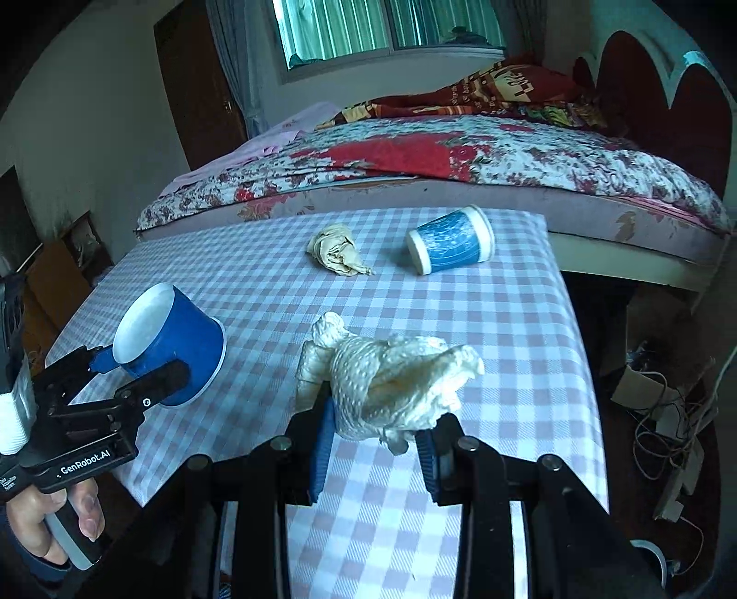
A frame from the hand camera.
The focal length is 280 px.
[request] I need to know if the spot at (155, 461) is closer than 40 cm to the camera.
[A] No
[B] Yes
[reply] [B] Yes
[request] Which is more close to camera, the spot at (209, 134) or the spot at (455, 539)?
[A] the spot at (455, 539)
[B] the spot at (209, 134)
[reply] [A] the spot at (455, 539)
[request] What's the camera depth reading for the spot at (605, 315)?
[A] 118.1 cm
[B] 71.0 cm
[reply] [B] 71.0 cm
